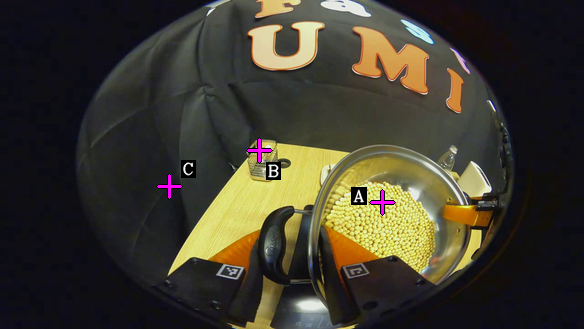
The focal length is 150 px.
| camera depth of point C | 442 millimetres |
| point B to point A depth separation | 235 millimetres |
